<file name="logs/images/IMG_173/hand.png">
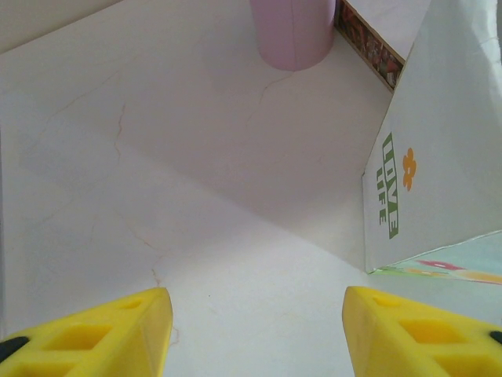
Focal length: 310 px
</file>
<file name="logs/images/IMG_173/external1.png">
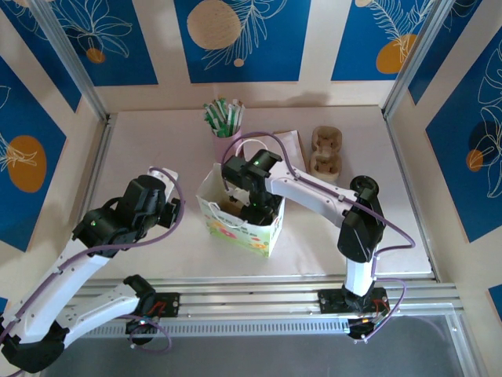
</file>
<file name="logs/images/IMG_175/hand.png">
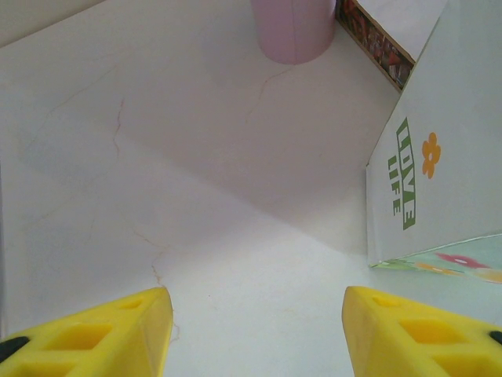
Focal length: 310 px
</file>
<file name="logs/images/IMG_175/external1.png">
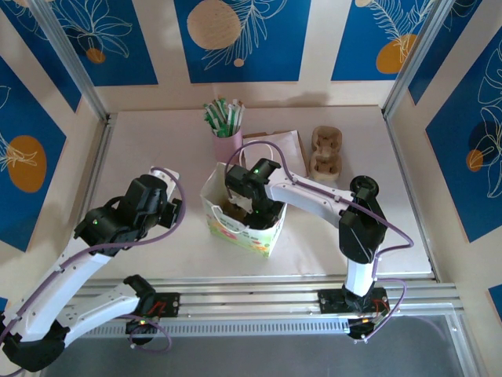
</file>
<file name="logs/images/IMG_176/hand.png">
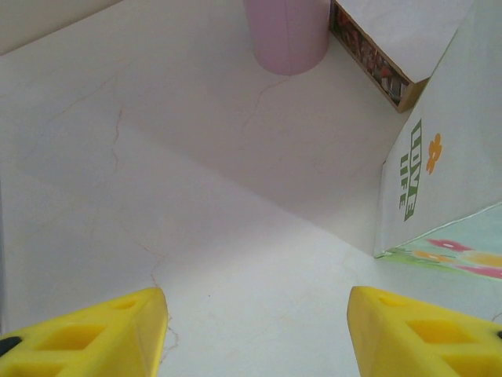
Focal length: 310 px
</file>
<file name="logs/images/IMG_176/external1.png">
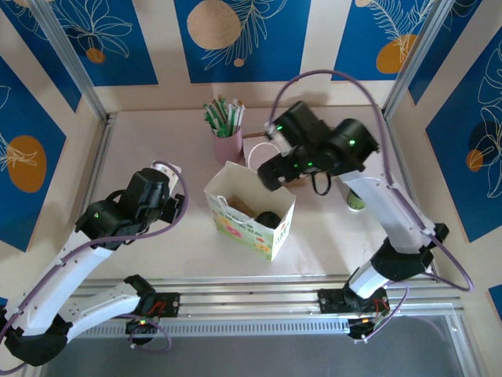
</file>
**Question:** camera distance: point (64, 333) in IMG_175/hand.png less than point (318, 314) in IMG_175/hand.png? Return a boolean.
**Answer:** True

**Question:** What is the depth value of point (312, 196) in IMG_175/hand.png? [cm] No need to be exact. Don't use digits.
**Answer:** Thirty-five centimetres

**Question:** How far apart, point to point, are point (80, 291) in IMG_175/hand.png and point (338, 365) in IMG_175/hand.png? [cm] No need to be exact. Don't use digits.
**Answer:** Thirty centimetres

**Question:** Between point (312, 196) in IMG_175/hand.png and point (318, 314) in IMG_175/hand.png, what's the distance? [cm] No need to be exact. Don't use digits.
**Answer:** Twelve centimetres

